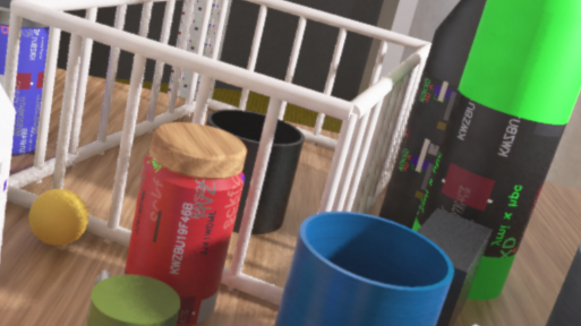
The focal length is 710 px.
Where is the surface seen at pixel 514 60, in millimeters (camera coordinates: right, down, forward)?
(162, -74, 512)

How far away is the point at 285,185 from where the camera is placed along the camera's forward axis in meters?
0.592

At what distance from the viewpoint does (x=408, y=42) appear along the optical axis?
0.786 m

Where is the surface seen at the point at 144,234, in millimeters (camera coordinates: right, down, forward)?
(-87, 43, 421)

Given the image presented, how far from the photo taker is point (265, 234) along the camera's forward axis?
0.597m

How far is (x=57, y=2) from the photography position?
53.1 centimetres

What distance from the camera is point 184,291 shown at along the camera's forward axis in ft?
1.403

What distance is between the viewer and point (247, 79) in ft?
1.486

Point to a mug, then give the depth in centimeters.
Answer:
[352,319], 36.2 centimeters

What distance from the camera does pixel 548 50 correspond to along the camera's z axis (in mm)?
504

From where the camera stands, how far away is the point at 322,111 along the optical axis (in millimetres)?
444
